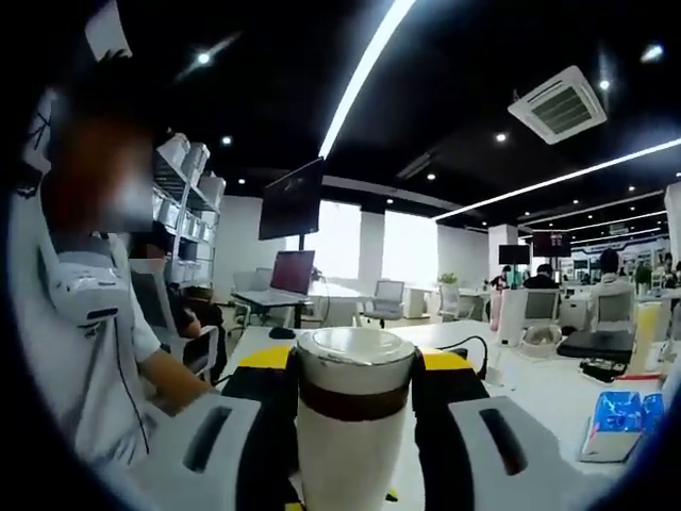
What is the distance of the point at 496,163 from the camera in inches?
119.93

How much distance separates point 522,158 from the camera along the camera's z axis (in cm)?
264.2

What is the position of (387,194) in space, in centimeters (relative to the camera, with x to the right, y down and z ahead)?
(76.6, -116.7, 471.2)

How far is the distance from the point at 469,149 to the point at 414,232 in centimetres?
293.0

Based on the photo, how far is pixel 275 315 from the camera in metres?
2.087

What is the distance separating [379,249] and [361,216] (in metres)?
0.873

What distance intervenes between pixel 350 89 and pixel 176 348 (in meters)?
2.302

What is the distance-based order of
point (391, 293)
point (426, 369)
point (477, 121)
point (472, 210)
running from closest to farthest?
point (426, 369)
point (477, 121)
point (391, 293)
point (472, 210)

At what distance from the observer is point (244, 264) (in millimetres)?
4242

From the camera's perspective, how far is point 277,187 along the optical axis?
4.107ft

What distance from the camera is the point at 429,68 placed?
162.5cm

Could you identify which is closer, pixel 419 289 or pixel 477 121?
pixel 477 121

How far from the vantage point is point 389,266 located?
5.220 m

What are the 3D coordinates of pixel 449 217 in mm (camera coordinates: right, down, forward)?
(2649, -838, 5694)

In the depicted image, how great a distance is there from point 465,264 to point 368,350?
6.227 meters

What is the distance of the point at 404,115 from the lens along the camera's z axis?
8.107 ft

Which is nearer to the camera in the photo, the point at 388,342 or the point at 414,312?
the point at 388,342

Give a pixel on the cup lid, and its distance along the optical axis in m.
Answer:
(356, 343), 0.099 m
